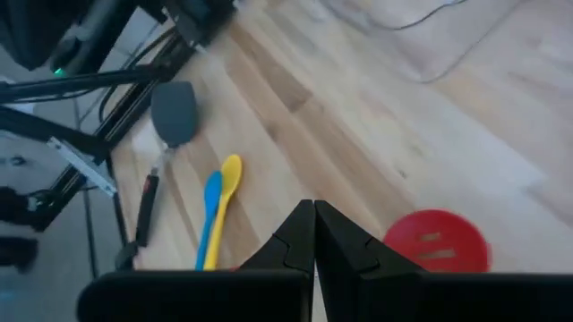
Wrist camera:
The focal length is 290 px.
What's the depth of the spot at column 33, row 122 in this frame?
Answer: About 525mm.
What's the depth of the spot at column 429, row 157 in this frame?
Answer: About 285mm.
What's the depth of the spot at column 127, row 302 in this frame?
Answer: About 34mm.
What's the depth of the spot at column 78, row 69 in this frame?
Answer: About 727mm.
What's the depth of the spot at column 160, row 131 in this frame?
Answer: About 522mm.
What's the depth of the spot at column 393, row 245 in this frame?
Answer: About 259mm.
